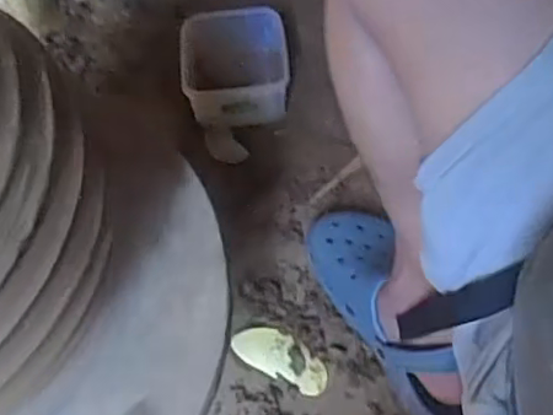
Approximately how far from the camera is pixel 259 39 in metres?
0.902

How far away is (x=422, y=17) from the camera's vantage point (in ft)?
1.502

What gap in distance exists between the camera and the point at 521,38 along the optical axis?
45.3cm

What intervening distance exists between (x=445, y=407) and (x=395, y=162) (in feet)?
0.878

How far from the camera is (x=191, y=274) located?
54.0 cm

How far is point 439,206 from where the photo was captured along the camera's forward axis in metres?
0.505

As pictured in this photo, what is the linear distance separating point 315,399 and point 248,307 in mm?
124

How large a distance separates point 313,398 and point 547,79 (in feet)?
1.461

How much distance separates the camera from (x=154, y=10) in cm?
100.2

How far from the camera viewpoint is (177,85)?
90.4cm

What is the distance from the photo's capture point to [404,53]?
473 mm

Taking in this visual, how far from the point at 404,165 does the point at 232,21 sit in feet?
1.470

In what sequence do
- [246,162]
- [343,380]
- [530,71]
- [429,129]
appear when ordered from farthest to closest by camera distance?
[246,162] > [343,380] > [429,129] > [530,71]

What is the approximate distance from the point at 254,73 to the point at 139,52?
0.181 m

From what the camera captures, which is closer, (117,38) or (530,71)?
(530,71)

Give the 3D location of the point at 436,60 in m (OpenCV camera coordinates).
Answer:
(0.108, -0.099, 0.469)

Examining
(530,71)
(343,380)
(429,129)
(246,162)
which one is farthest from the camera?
(246,162)

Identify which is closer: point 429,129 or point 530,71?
point 530,71

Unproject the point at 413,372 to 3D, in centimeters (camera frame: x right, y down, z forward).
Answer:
(12.8, 15.4, 66.3)

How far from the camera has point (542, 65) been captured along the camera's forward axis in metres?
0.446

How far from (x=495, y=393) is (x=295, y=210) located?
0.428 m

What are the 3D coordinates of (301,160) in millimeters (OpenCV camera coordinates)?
(32, -60, 880)

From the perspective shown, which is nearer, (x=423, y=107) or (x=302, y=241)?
(x=423, y=107)
